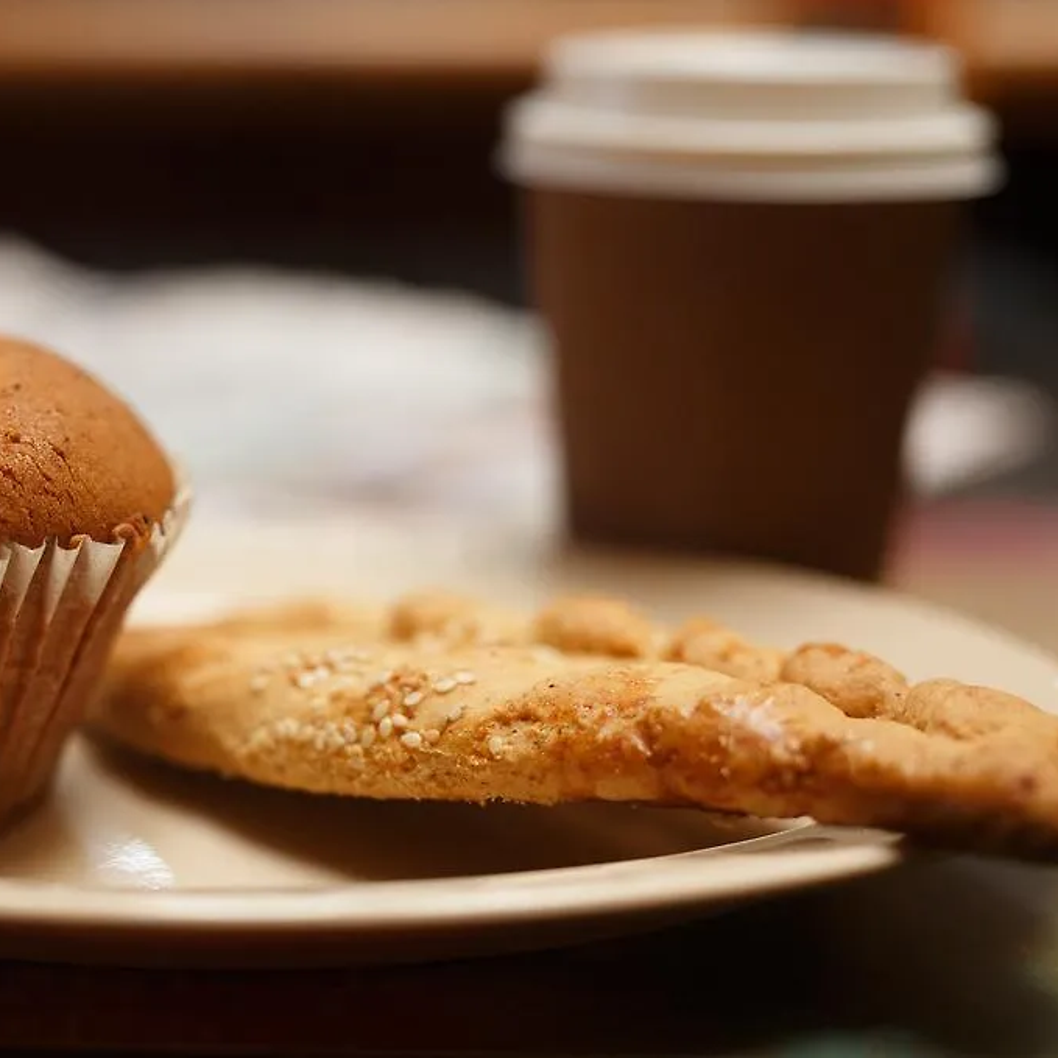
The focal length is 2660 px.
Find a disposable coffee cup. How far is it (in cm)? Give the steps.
Position in the image: (744, 279)
Opposite edges: (730, 552), (753, 36)
Apparent span = √((753 − 730)² + (552 − 36)²) = 517 px
Physical span ≈ 8.0 cm
Distance = focal length × physical span ÷ apparent span = 2660 × 8.0 ÷ 517 = 41.2 cm
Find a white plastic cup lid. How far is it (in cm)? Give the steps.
Position in the image: (753, 117)
Opposite edges: (510, 112), (993, 126)
Apparent span = √((993 − 510)² + (126 − 112)²) = 483 px
Physical span ≈ 7.4 cm
Distance = focal length × physical span ÷ apparent span = 2660 × 7.4 ÷ 483 = 40.8 cm
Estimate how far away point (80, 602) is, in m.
0.32
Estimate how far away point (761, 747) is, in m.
0.28
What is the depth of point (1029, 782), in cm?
26.0
